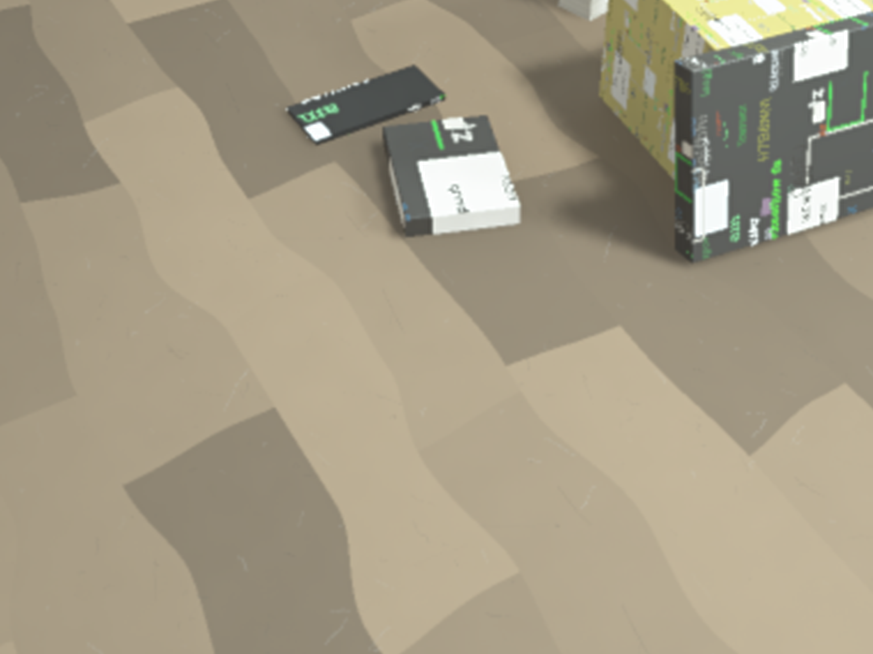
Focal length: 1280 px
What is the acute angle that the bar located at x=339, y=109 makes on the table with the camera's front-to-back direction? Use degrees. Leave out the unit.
60

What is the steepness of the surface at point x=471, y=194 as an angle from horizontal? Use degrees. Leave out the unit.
0

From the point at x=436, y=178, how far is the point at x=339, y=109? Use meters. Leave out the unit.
0.079

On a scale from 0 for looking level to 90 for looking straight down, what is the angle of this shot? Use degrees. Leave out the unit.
45

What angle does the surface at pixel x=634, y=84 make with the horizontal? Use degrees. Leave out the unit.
90

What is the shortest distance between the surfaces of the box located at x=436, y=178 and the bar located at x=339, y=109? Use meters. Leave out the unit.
0.016

